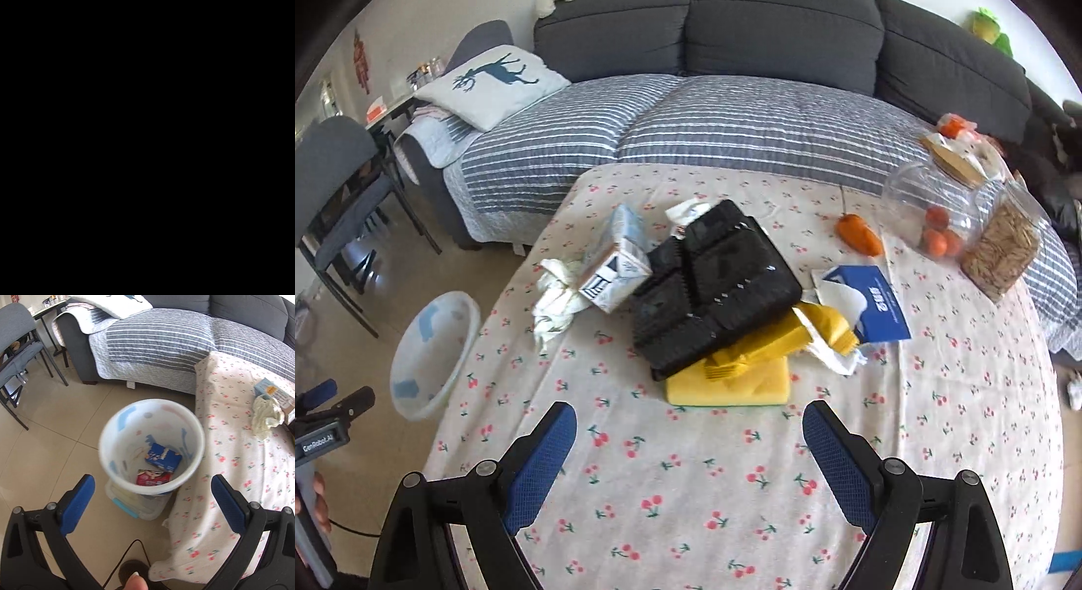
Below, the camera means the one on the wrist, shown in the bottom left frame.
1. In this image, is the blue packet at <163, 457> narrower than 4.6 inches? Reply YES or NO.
YES
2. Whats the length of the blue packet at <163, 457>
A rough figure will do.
About 4 inches, I think.
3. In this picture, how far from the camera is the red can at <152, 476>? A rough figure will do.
Depth: 13 inches.
